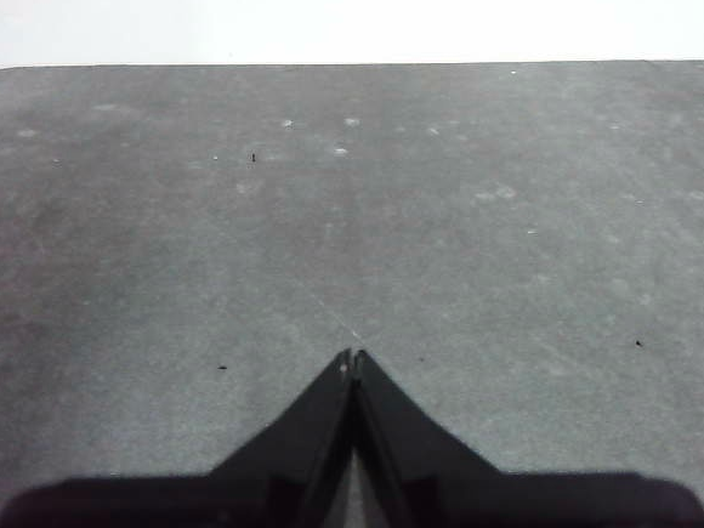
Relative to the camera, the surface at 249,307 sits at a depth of 12.5 inches.
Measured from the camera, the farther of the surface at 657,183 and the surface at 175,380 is the surface at 657,183.
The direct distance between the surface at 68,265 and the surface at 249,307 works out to 4.9 inches.
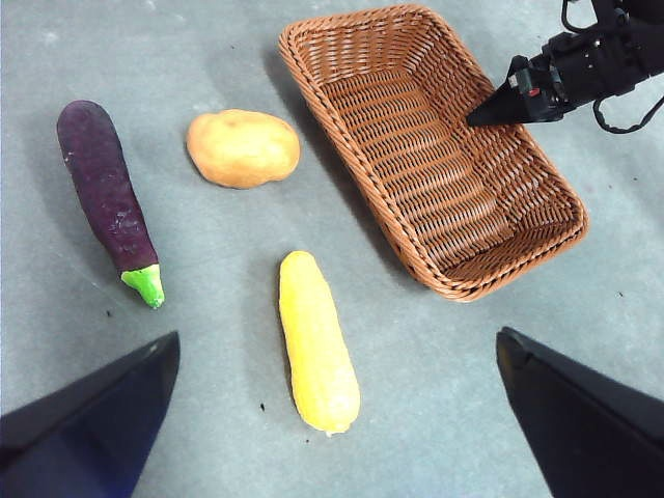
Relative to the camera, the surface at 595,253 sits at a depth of 20.3 inches.
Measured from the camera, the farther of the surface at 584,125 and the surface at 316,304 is the surface at 584,125.
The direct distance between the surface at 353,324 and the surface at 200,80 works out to 10.8 inches.
